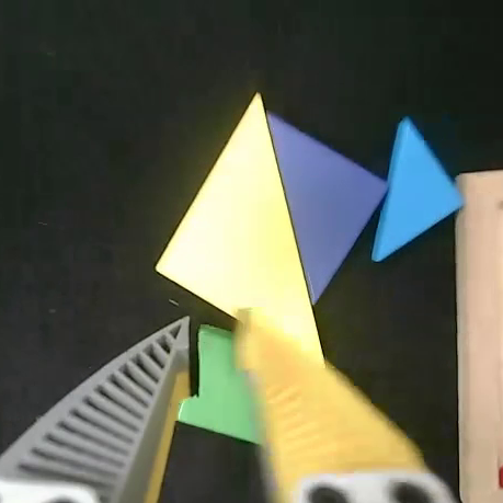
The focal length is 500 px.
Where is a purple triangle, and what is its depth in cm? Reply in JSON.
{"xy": [324, 202], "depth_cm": 16.6}
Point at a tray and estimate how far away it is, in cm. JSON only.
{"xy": [478, 351], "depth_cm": 16.9}
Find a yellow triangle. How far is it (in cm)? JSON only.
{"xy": [237, 242], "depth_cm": 17.3}
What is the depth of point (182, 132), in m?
0.173
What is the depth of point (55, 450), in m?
0.085
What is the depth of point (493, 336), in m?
0.170
